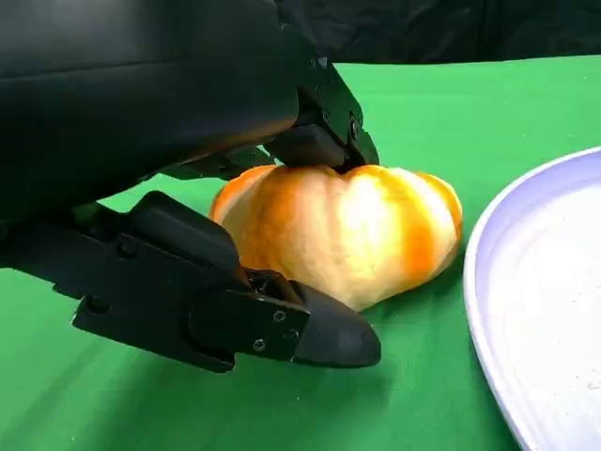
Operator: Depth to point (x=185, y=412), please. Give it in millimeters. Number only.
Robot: 120
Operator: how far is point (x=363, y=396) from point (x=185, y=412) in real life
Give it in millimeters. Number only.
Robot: 58
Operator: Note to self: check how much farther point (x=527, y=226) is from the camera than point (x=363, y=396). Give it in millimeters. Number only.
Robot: 30
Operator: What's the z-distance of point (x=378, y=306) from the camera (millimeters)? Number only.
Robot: 141
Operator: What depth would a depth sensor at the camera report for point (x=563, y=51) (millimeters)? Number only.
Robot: 580
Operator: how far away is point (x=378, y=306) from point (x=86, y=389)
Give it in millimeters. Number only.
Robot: 111
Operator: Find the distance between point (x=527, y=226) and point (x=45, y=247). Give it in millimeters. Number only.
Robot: 156
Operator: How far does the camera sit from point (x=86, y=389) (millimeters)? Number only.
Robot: 132
